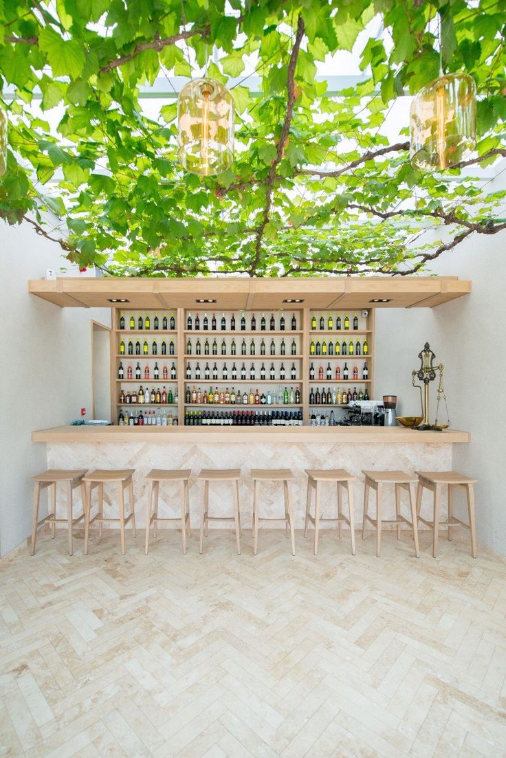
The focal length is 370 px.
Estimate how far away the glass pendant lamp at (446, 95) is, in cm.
93.9
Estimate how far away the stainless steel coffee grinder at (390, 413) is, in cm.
376.2
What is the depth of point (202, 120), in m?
0.970
